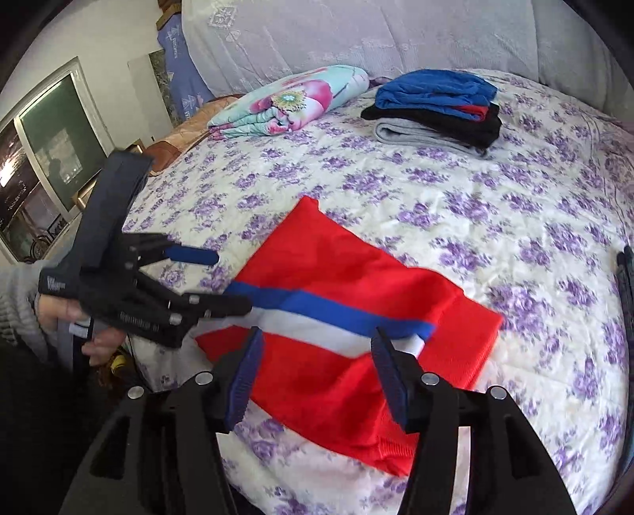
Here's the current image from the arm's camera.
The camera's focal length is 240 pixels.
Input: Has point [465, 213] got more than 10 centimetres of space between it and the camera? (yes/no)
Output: yes
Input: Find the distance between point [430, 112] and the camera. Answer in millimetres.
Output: 340
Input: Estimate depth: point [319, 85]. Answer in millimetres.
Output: 541
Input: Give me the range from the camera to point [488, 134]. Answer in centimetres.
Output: 30.5
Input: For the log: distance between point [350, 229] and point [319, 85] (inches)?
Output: 21.1
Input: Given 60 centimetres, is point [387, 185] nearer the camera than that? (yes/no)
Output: yes
